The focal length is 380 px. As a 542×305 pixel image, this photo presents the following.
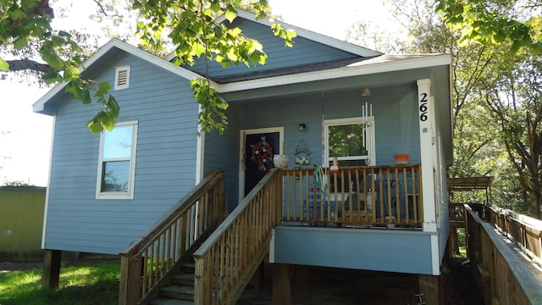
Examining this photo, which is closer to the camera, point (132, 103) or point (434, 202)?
point (434, 202)

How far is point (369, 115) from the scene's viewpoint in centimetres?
736

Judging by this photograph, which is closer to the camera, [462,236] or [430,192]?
[430,192]

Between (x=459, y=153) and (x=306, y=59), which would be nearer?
(x=306, y=59)

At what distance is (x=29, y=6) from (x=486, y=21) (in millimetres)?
5396

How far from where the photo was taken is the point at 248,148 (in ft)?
27.7

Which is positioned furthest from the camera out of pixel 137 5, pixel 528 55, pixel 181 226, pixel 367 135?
pixel 528 55

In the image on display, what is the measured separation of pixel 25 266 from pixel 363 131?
38.8 feet

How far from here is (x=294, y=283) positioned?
9.49 m

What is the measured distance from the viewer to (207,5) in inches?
473

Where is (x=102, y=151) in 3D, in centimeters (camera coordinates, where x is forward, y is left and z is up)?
(815, 358, 3)

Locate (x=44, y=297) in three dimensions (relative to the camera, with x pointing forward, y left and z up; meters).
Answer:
(7.77, 4.58, -2.93)

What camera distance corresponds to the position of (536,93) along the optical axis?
20.0 metres

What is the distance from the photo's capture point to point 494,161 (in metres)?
25.9

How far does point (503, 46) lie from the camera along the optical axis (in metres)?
17.2

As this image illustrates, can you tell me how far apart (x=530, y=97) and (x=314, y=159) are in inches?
711

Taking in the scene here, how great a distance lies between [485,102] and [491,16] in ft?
62.5

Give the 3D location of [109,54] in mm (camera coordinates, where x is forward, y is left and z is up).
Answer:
(8289, 3479, 2109)

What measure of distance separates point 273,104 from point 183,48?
3050 millimetres

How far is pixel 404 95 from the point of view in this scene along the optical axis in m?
7.16

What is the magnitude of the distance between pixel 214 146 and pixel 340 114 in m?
2.55

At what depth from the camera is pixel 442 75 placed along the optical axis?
641 centimetres

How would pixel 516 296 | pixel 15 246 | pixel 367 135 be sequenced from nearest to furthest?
pixel 516 296, pixel 367 135, pixel 15 246
